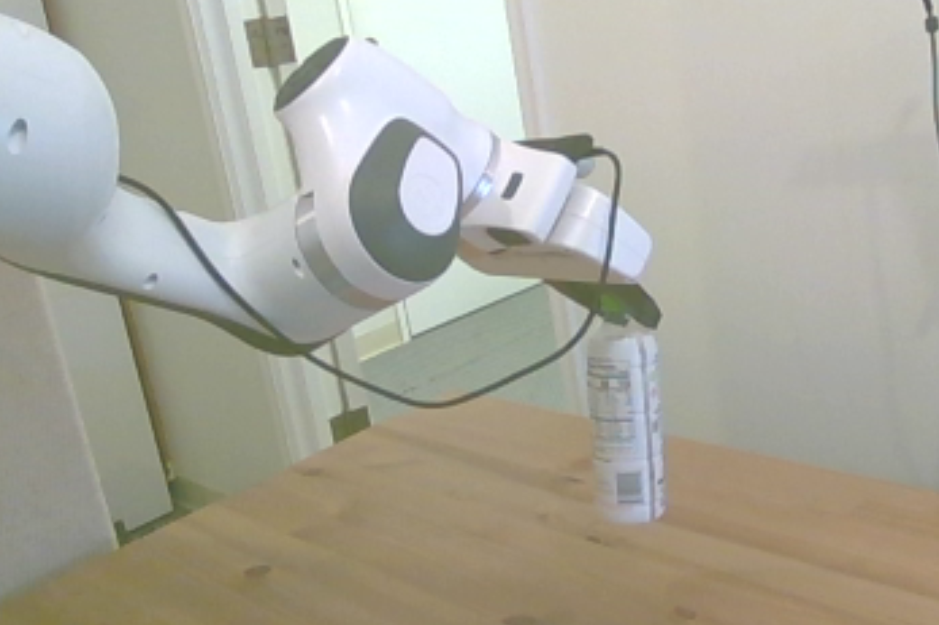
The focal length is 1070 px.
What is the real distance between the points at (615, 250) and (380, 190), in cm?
18.3
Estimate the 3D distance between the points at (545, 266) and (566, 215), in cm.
9.1
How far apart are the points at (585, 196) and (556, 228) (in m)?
0.031
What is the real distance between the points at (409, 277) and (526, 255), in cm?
17.4
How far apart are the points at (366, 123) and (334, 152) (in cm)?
3.0
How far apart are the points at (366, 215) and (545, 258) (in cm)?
19.4
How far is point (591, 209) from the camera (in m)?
0.743
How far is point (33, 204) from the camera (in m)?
0.494
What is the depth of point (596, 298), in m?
0.887
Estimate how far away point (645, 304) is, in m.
0.876
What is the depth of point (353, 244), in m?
0.640
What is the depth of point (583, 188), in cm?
74.6
